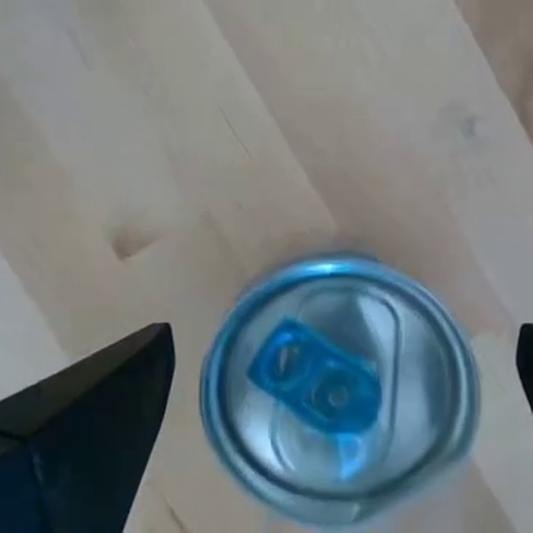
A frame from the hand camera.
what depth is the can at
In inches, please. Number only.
7.9
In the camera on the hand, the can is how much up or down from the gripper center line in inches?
down 2.5
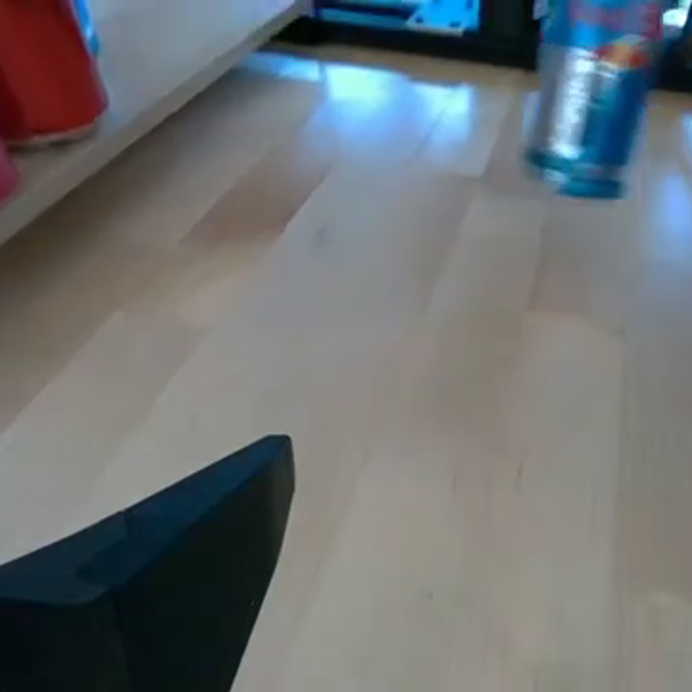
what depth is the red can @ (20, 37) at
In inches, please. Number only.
10.3
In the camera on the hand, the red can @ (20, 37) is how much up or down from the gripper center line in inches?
up 3.6
